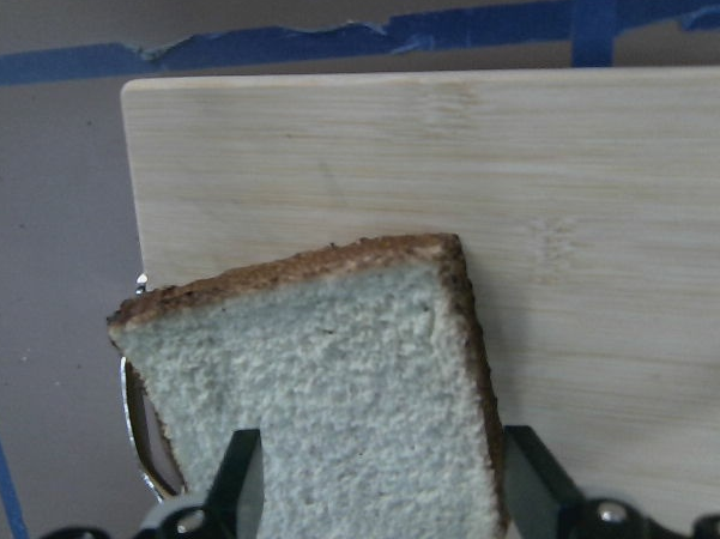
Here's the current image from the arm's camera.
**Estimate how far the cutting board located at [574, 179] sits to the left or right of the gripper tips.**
Right 5 cm.

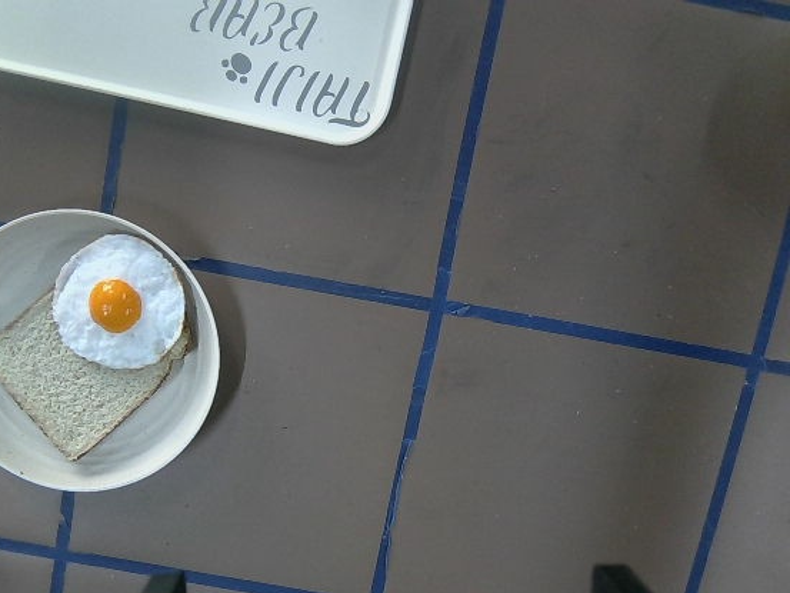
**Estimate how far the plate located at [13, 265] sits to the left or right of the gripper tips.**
Left 24 cm.

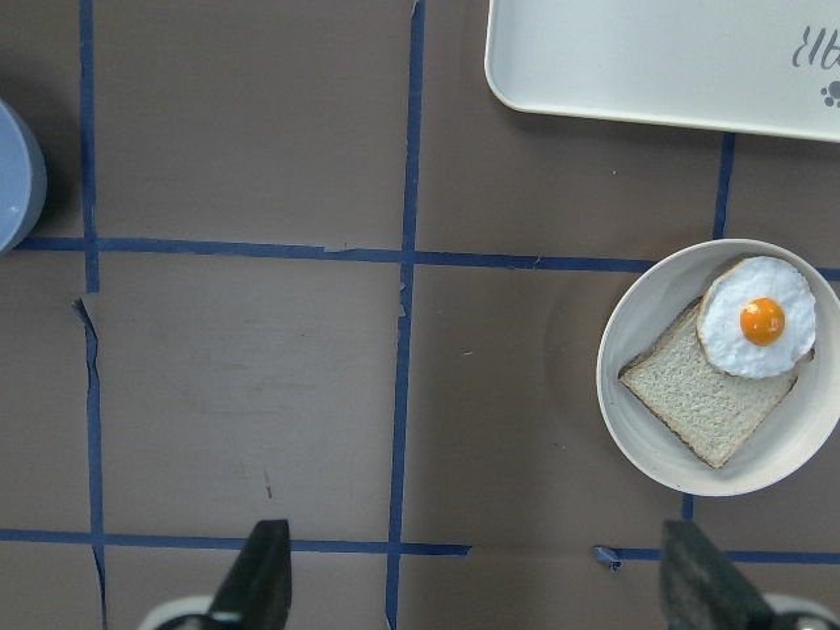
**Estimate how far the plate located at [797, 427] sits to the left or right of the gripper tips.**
Right 28 cm.

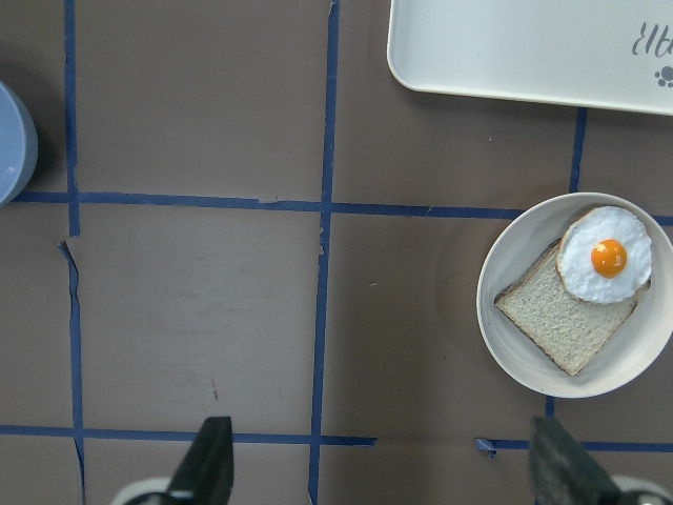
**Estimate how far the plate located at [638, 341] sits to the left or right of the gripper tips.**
Right 28 cm.

